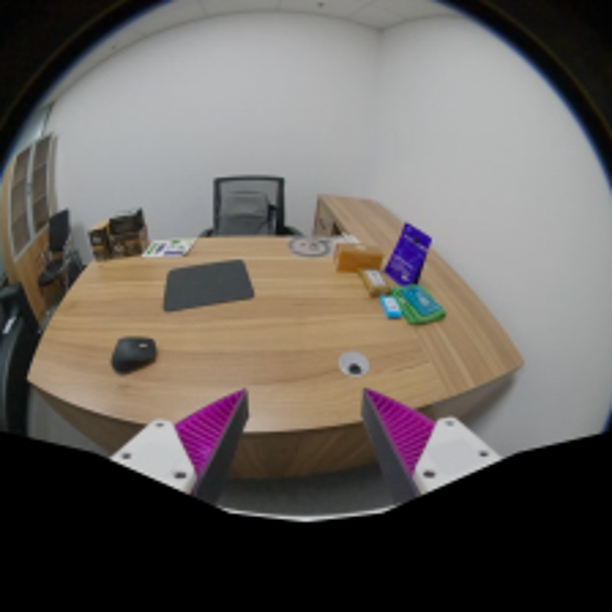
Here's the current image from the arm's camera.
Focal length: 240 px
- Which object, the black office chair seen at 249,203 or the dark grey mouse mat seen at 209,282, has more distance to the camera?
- The black office chair
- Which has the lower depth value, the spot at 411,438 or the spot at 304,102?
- The spot at 411,438
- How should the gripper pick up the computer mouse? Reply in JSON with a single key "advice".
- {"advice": "Close the fingers gently on its two sides and lift it straight up, without pressing down on the buttons."}
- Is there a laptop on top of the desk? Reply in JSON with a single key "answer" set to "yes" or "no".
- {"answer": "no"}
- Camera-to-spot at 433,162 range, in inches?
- 39.7 in
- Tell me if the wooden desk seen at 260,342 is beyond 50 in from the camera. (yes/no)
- No
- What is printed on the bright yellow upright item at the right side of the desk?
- The upright item at the right is purple, not yellow, and its pale printing is too blurry to read.
